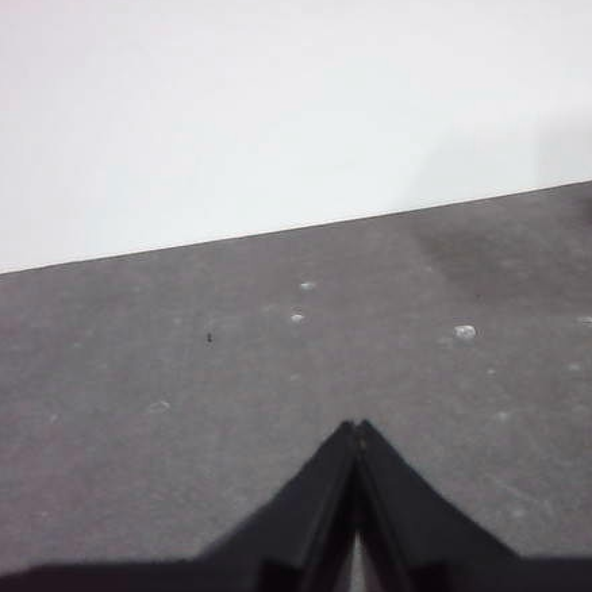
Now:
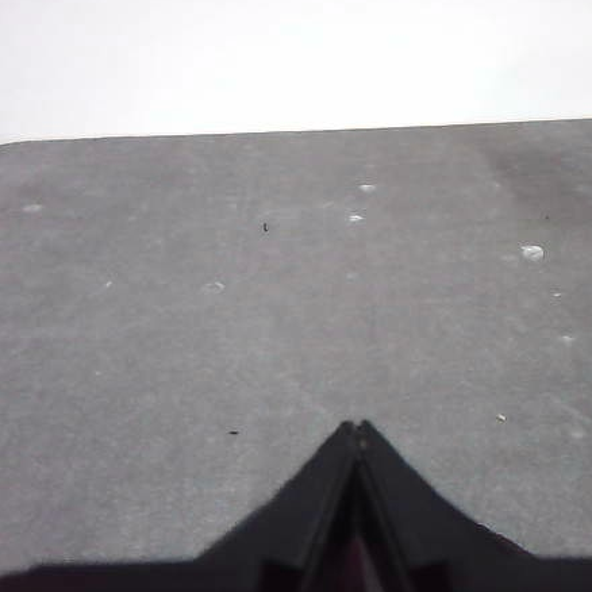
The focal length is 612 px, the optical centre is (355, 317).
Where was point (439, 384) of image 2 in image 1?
hidden
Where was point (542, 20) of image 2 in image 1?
[452, 114]
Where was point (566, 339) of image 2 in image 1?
[502, 416]
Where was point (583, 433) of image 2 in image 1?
[523, 510]
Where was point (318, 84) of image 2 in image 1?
[252, 192]
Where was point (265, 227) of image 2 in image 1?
[210, 338]
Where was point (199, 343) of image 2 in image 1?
[145, 468]
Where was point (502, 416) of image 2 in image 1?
hidden
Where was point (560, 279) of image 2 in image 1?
[493, 355]
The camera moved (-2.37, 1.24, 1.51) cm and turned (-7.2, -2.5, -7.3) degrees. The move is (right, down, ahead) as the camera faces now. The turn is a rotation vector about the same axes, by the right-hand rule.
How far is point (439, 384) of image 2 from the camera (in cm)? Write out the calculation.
Match in image 1: hidden, so can't triangulate
Depth by eye ≈ 33.4 cm
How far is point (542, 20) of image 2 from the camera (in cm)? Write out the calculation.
Match in image 1: (452, 114)
Lens distortion: small
Without the rotation = (452, 114) rotated by (7.2, 2.5, 7.3) degrees = (517, 39)
Disparity in x = 517 − 542 = -25 px
Pixels from centre = 517 − 355 = 162 px
Depth = (focal length × move right − pixels from centre × move ahead) ÷ disparity = (612 × (-2.37) − 162 × 1.51) ÷ (-25) = (-1450.44 − 244.62) ÷ (-25) = -1695.06 ÷ (-25) = 67.8 cm
